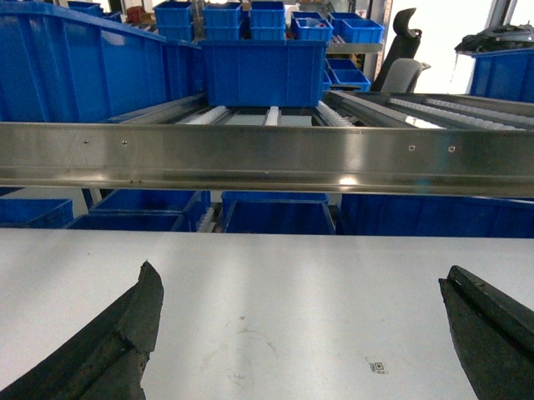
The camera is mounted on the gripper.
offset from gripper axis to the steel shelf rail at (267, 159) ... 1.7 cm left / 12.3 cm down
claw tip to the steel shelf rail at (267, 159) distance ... 40.8 cm
